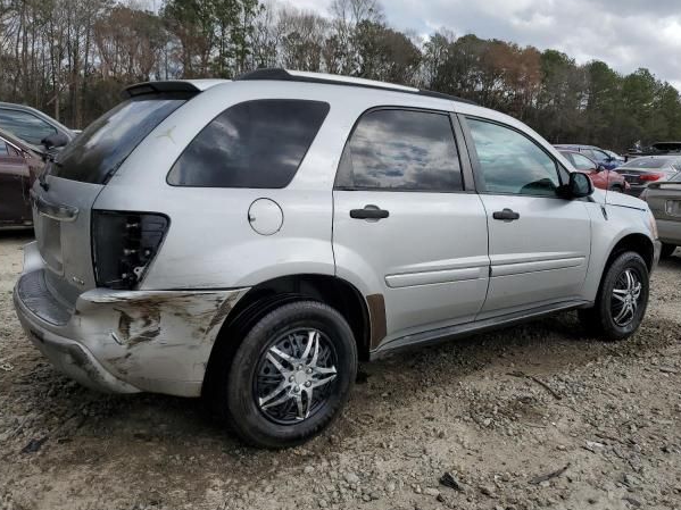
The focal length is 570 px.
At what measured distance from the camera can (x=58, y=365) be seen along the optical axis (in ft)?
8.07

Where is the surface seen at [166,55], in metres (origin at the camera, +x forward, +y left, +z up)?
(41.87, 12.83, 14.76)

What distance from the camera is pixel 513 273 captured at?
3546mm

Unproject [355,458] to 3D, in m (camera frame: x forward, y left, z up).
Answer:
(2.70, -0.07, -0.97)

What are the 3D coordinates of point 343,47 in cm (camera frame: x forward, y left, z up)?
(5229, -32, 1926)

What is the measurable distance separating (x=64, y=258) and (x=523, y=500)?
7.47 ft

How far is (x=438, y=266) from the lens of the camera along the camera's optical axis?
3.13m

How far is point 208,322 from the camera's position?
94.2 inches

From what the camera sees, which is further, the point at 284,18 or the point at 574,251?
the point at 284,18

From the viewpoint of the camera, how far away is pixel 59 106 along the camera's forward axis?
120 ft

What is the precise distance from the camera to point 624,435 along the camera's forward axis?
2996mm

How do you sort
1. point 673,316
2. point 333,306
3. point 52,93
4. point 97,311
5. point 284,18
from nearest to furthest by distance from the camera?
point 97,311 < point 333,306 < point 673,316 < point 52,93 < point 284,18

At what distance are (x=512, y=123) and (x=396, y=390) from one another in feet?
6.24

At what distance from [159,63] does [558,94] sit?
42.0m

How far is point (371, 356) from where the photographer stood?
3002 millimetres

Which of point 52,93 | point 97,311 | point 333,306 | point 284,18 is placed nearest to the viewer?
point 97,311

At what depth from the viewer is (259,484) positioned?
2.46 m

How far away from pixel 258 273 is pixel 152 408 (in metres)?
1.17

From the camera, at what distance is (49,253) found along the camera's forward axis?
2.74 metres

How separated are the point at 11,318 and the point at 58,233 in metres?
2.22

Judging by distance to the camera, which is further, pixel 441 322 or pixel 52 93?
pixel 52 93

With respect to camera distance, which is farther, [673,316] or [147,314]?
[673,316]

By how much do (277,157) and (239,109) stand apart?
27 cm
